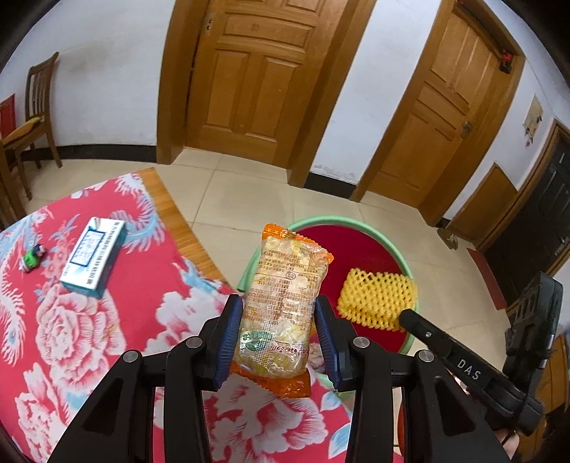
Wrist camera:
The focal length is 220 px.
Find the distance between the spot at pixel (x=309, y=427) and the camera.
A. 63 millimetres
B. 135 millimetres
B
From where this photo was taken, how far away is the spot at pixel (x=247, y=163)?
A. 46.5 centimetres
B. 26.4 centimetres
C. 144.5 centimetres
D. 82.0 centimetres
C
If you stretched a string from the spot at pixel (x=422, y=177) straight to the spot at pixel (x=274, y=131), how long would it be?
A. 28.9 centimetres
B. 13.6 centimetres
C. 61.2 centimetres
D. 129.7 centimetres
D
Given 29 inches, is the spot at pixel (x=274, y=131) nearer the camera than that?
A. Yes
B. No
B
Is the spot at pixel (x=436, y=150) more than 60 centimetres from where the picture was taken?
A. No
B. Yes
B
